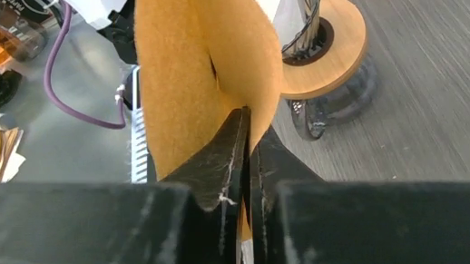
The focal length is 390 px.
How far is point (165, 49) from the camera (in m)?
0.116
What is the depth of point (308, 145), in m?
0.442
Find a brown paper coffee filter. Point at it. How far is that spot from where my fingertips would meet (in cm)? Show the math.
Where the fingertips would meet: pixel (247, 118), depth ≈ 14.9 cm
Brown paper coffee filter: pixel (206, 36), depth ≈ 12.4 cm
Forward = object depth - fingertip depth = 12.4 - 14.9 = -2.5 cm
Right of the fingertips ≈ -1.2 cm
Down from the fingertips ≈ -2.8 cm
Total distance = sqrt(forward^2 + right^2 + down^2) = sqrt((-2.5)^2 + (-1.2)^2 + (-2.8)^2) = 3.9 cm
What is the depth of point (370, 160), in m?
0.403
